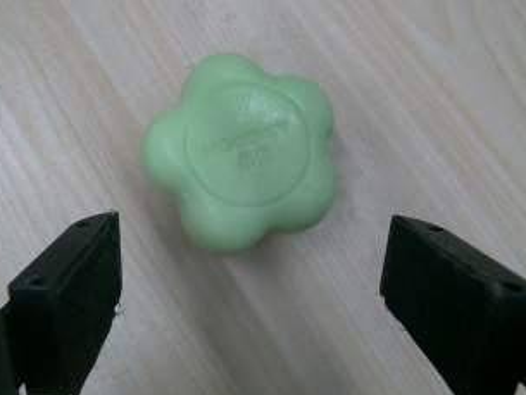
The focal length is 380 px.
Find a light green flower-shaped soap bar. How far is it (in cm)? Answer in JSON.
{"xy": [237, 159], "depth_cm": 11.5}
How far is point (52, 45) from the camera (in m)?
0.149
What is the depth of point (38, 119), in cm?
14.7
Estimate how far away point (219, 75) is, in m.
0.120
